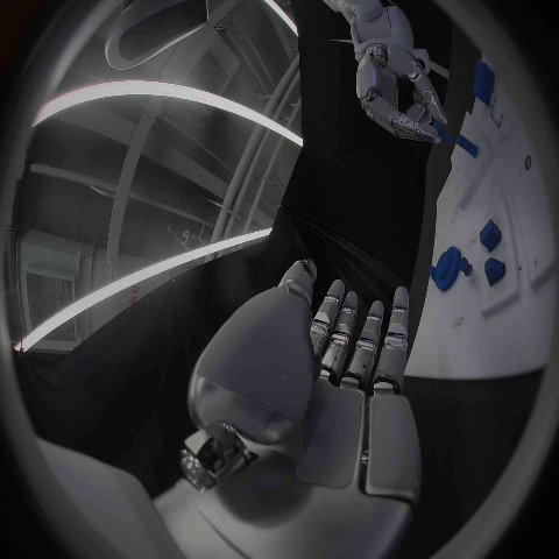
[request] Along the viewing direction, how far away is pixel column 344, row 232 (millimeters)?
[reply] I'd say 1439mm.
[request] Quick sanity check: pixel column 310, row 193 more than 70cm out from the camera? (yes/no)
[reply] yes
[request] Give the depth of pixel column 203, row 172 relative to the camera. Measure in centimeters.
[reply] The camera is 193.4cm from pixel column 203, row 172.
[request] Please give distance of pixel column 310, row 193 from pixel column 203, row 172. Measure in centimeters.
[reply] The distance is about 154.1cm.
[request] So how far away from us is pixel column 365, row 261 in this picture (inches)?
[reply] Looks like 50.6in.
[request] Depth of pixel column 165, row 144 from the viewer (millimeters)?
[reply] Around 1391mm.
